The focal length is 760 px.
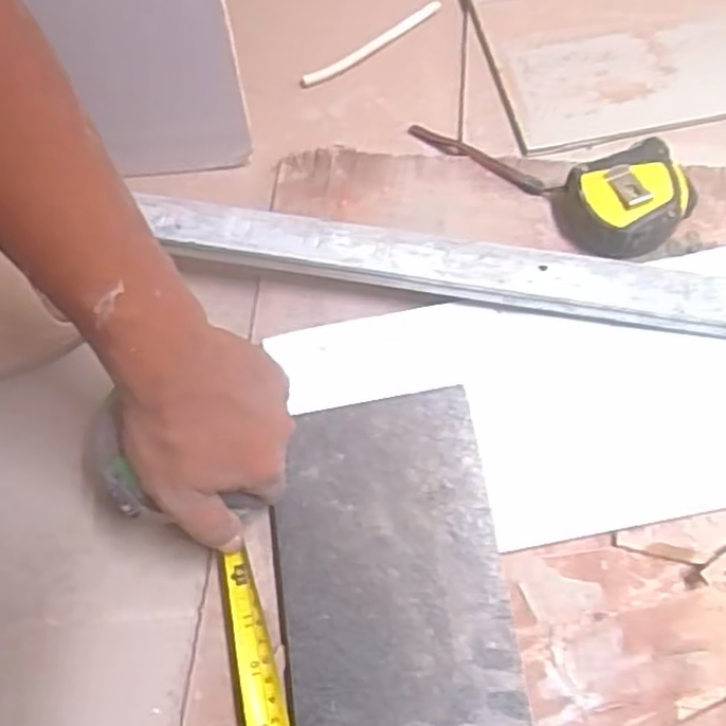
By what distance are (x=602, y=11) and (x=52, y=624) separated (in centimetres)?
60.5

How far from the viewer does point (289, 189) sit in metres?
0.562

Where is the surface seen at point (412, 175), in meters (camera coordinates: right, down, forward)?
(0.036, -0.138, 0.560)

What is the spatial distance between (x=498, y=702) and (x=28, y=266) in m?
0.305

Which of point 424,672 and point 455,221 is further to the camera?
point 455,221

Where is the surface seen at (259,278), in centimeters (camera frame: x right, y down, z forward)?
(-7.2, -5.9, 53.1)

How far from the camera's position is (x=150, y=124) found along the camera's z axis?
54.9 centimetres

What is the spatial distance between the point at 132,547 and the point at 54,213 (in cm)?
24.4

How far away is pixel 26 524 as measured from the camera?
47.3 centimetres

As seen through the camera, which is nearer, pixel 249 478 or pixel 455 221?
pixel 249 478

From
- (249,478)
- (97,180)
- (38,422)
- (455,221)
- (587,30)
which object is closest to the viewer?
(97,180)

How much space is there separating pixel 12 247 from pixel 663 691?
1.271 feet

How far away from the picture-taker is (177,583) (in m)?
0.456

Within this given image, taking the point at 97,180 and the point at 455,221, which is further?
the point at 455,221

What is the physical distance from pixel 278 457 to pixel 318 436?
0.220 feet

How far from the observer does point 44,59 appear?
274mm

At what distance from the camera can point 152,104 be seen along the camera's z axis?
0.537 metres

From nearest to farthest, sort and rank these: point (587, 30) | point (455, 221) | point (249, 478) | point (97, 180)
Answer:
point (97, 180) < point (249, 478) < point (455, 221) < point (587, 30)

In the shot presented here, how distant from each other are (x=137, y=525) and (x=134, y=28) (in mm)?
317

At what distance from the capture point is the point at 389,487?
446mm

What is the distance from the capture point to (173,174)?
0.579 meters

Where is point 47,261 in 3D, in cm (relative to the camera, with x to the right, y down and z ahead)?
(-12.7, -4.0, 30.6)

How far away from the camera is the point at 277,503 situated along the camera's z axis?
443mm
